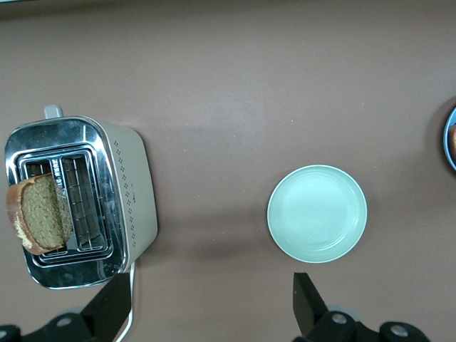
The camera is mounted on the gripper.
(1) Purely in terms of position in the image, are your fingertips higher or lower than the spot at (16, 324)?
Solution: higher
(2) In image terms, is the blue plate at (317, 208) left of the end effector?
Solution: no
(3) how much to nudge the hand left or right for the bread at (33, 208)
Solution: 24.9 cm to the left
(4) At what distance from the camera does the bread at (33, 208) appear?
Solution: about 36.0 cm
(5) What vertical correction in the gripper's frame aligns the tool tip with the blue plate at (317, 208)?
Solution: 4.3 cm down
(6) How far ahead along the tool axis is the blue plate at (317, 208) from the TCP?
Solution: about 39.7 cm
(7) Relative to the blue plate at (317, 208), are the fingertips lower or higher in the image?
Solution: lower
